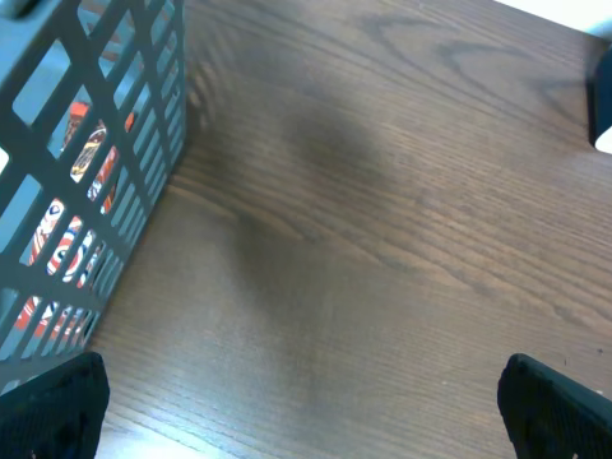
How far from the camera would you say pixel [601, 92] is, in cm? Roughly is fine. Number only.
44

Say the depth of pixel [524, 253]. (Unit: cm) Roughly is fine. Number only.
39

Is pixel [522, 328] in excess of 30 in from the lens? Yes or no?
No.

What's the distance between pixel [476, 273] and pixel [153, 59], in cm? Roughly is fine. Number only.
32

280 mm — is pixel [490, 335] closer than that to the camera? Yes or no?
No.

